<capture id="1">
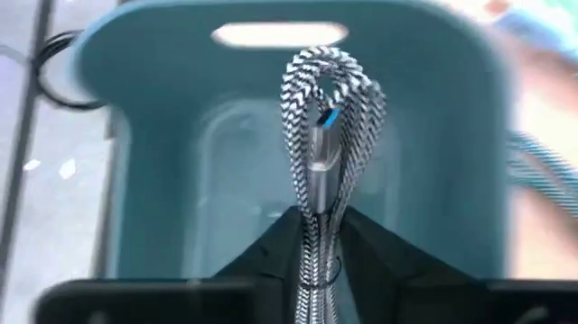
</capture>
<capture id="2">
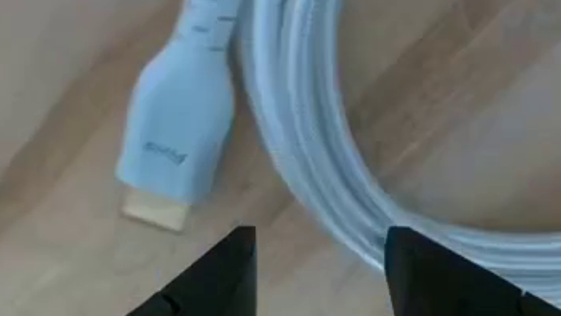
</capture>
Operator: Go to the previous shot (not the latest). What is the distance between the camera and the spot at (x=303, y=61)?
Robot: 3.3 inches
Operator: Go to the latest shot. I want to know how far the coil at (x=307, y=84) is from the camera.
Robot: 4.1 inches
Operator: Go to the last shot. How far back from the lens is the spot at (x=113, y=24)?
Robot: 4.0 inches
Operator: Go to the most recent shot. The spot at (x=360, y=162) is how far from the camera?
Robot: 4.4 inches
